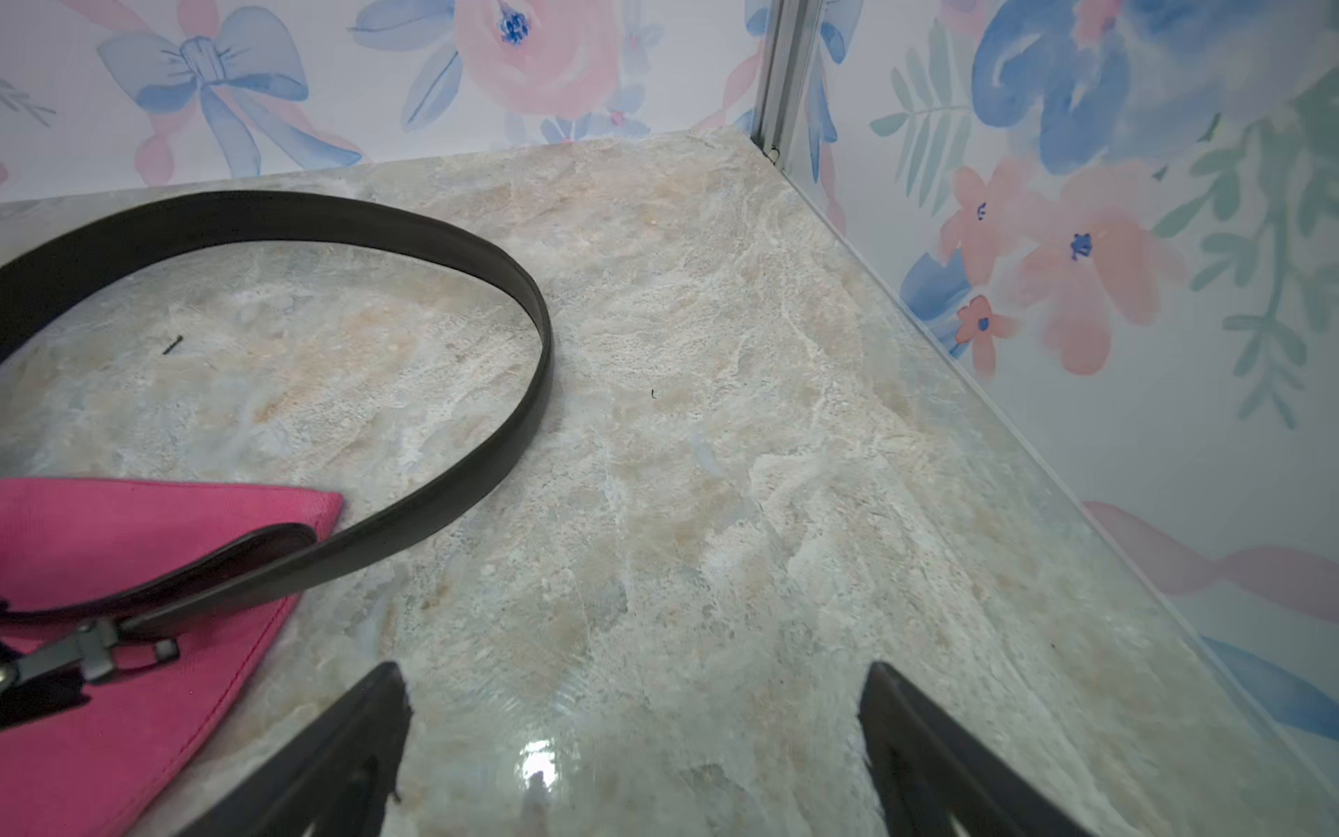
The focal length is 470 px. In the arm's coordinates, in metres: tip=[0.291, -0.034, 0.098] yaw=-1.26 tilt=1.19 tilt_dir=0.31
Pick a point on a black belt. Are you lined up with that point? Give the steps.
Black belt: at (304, 568)
Going straight down, the gripper lands at: (642, 763)
Offset right in the picture ≈ -0.121 m
Offset up in the picture ≈ 0.048 m
Picture right, in the arm's axes = (cos(yaw), sin(yaw)) = (cos(-1.26), sin(-1.26)) = (0.306, -0.952)
Picture up, in the arm's axes = (-sin(yaw), cos(yaw)) = (0.952, 0.306)
Move = offset right × picture right + offset up × picture up = -0.121 × (0.306, -0.952) + 0.048 × (0.952, 0.306) = (0.009, 0.130) m
New position = tip + move = (0.291, -0.034) + (0.009, 0.130) = (0.300, 0.096) m
Distance to move = √(0.009² + 0.130²) = 0.130 m
Lined up (within 0.02 m)? 0.130 ≥ 0.02, so no
